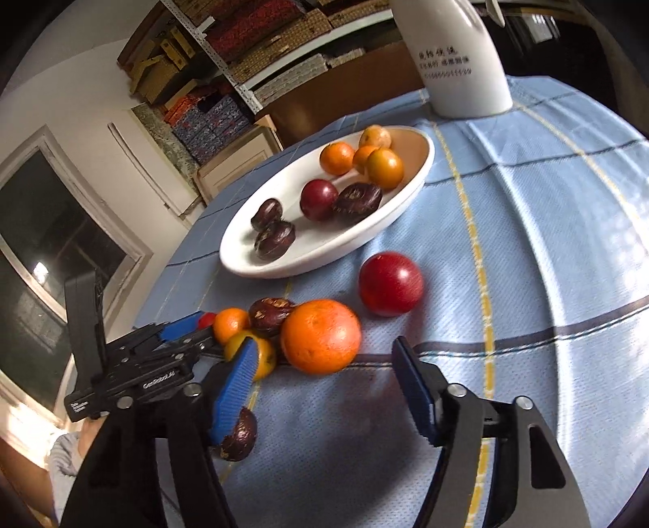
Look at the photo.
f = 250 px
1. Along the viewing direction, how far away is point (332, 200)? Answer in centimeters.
I'd say 21.7 cm.
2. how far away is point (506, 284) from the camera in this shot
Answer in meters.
Estimated at 0.118 m.
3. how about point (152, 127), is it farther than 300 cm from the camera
No
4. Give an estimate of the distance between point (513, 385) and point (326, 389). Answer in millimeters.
They're about 104 mm apart.
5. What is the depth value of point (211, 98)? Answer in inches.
About 45.5 in from the camera.
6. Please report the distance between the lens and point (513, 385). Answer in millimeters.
The camera is 85 mm from point (513, 385).
